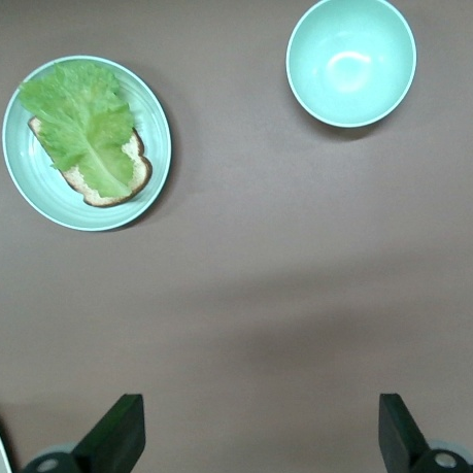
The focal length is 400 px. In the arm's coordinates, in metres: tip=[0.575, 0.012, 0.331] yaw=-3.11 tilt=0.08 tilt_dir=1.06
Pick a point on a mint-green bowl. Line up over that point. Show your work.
Mint-green bowl: pixel (351, 54)
Where the gripper would land: (290, 259)
Gap right in the image ~ 0.075 m
Gap up in the image ~ 0.237 m
Image right, in the arm's axes = (cos(yaw), sin(yaw)) = (cos(-3.11), sin(-3.11)) = (-1.000, -0.032)
Image up, in the arm's axes = (-sin(yaw), cos(yaw)) = (0.032, -1.000)
Move = gap right * image right + gap up * image up = 0.075 * (-1.000, -0.032) + 0.237 * (0.032, -1.000) = (-0.067, -0.239) m
Target = tip + move = (0.575, 0.012) + (-0.067, -0.239) = (0.508, -0.227) m
Length of the move = sqrt((-0.067)**2 + (-0.239)**2) = 0.248 m
Already lined up (within 0.02 m)? 0.248 >= 0.02, so no
